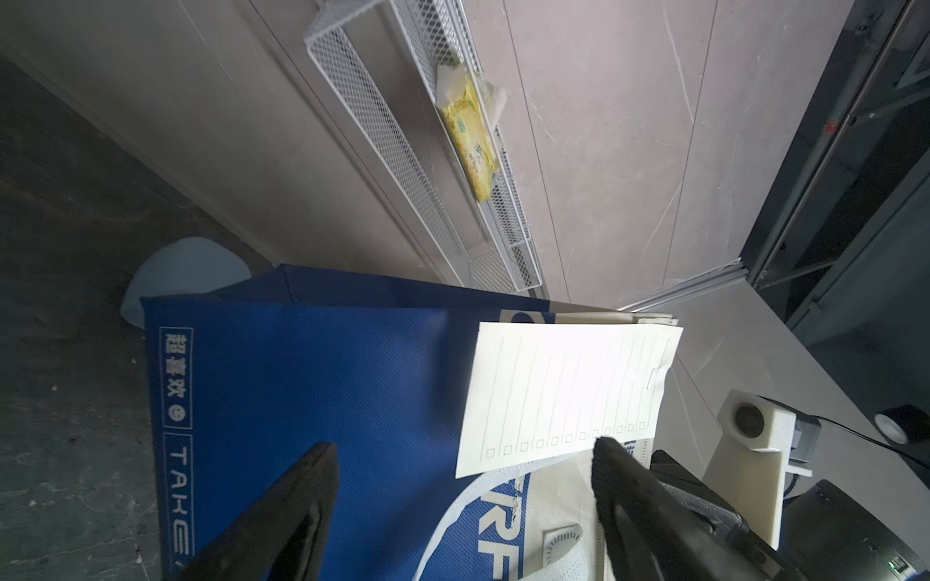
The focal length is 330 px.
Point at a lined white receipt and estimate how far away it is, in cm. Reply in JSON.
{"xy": [563, 398], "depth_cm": 16.9}
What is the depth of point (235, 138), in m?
0.436
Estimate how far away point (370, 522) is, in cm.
16.2
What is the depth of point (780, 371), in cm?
74.9
